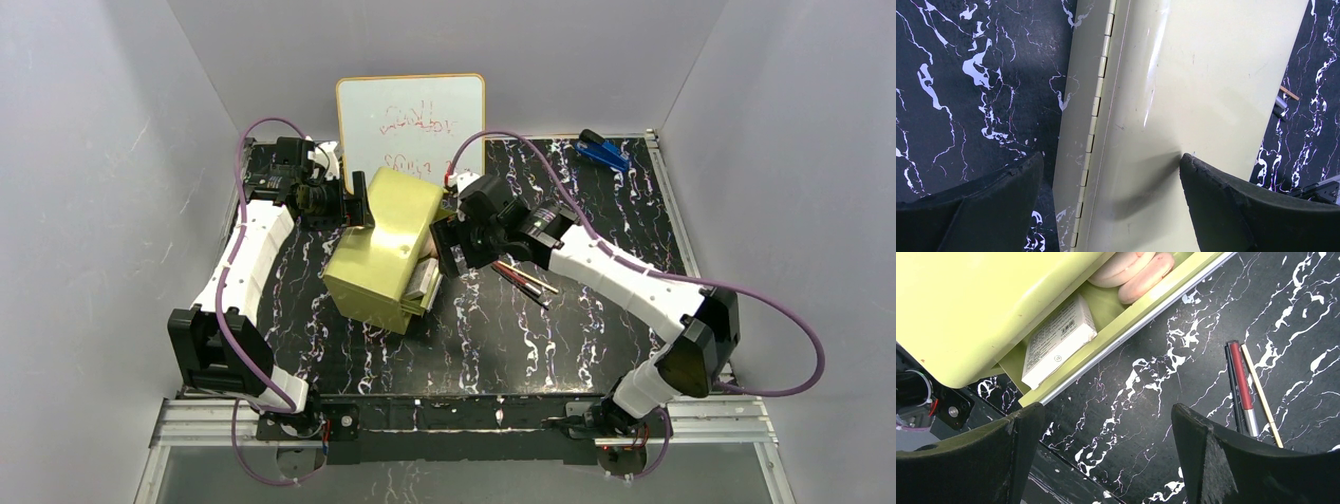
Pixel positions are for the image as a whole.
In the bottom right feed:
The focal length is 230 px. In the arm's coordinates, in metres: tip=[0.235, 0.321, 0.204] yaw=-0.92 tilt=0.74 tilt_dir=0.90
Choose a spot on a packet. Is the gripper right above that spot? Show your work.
Packet: at (1058, 341)
Going straight down, the gripper lands at: (1140, 372)
Offset right in the image ≈ -0.051 m
Offset up in the image ≈ 0.043 m
Image right, in the arm's axes = (cos(yaw), sin(yaw)) = (cos(-0.92), sin(-0.92)) = (0.606, -0.796)
Image up, in the arm's axes = (-sin(yaw), cos(yaw)) = (0.796, 0.606)
Move = offset right × image right + offset up × image up = -0.051 × (0.606, -0.796) + 0.043 × (0.796, 0.606) = (0.003, 0.067) m
New position = tip + move = (0.235, 0.321) + (0.003, 0.067) = (0.238, 0.388) m
Length of the move = √(0.003² + 0.067²) = 0.067 m
Lined up (within 0.02 m)? 0.067 ≥ 0.02, so no
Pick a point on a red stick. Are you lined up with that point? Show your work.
Red stick: at (1241, 378)
Going straight down, the gripper lands at: (1140, 372)
Offset right in the image ≈ 0.136 m
Offset up in the image ≈ -0.005 m
Image right, in the arm's axes = (cos(yaw), sin(yaw)) = (cos(-0.92), sin(-0.92)) = (0.606, -0.796)
Image up, in the arm's axes = (-sin(yaw), cos(yaw)) = (0.796, 0.606)
Move = offset right × image right + offset up × image up = 0.136 × (0.606, -0.796) + (-0.005) × (0.796, 0.606) = (0.078, -0.111) m
New position = tip + move = (0.235, 0.321) + (0.078, -0.111) = (0.313, 0.210) m
Length of the move = √(0.078² + (-0.111)²) = 0.136 m
Lined up (within 0.02 m)? 0.136 ≥ 0.02, so no
